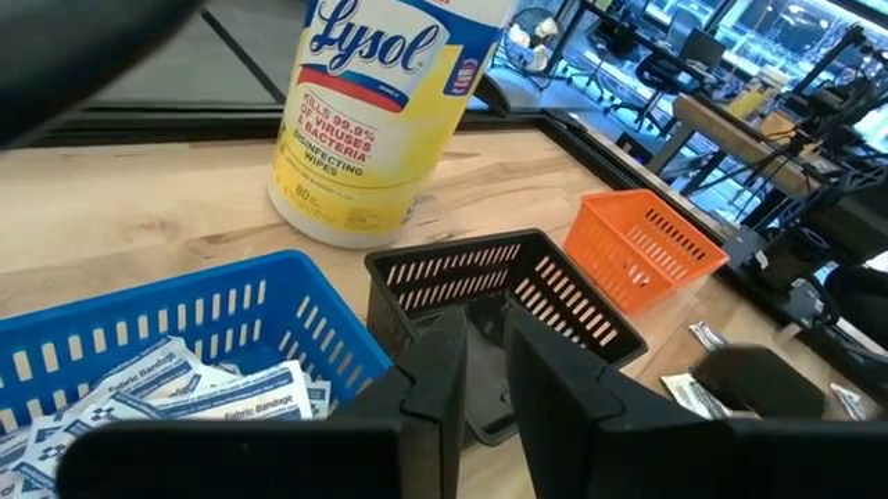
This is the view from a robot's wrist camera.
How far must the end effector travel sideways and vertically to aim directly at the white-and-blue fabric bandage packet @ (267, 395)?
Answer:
I'd say 8.2 cm left and 5.9 cm down.
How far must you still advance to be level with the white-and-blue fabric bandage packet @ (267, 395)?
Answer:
Roughly 5.2 cm.
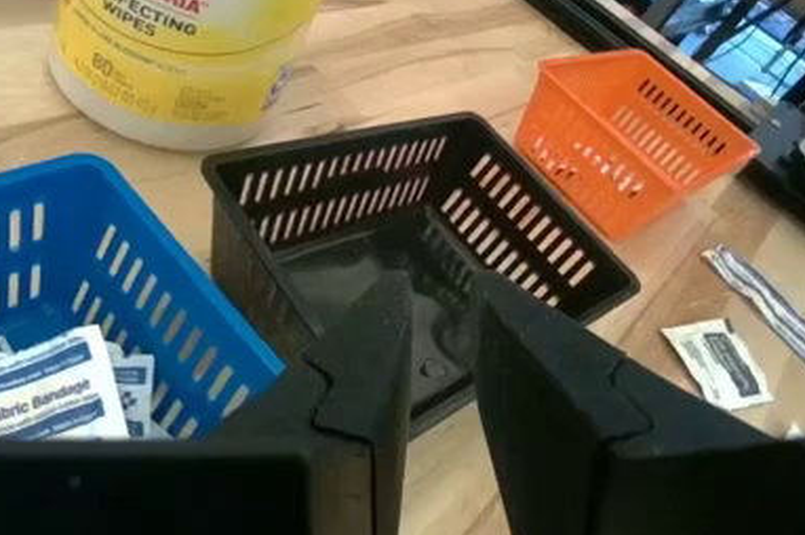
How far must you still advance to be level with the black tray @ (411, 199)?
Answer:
Roughly 22.6 cm.
